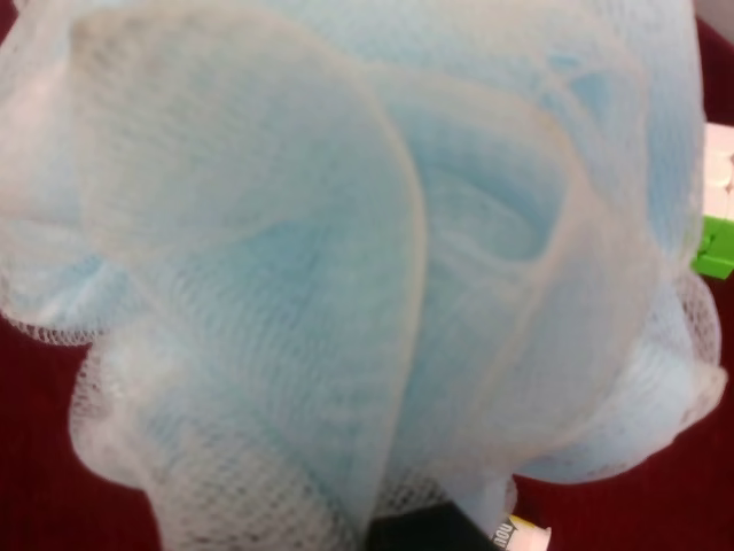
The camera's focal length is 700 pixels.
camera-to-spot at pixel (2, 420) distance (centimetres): 39.5
